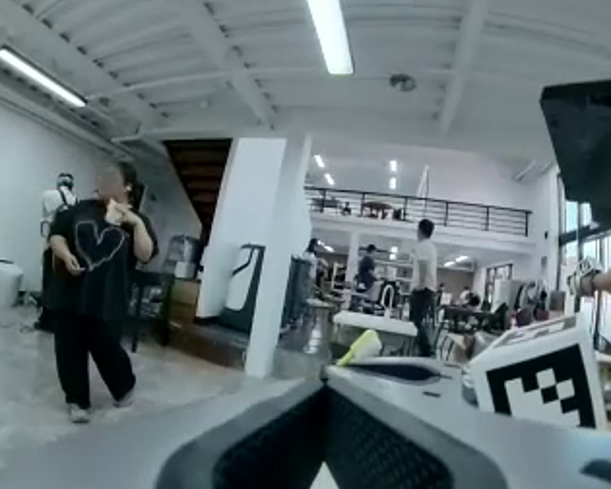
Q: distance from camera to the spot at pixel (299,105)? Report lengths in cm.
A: 297.5 centimetres
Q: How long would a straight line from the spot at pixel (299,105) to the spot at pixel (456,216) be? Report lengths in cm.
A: 232.7 centimetres
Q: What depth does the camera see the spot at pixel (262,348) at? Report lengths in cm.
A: 263.2 centimetres
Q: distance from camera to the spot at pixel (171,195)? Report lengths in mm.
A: 3983 millimetres
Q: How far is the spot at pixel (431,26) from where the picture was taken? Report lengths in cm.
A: 157.5 centimetres
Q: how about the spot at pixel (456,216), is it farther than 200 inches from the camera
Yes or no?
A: no
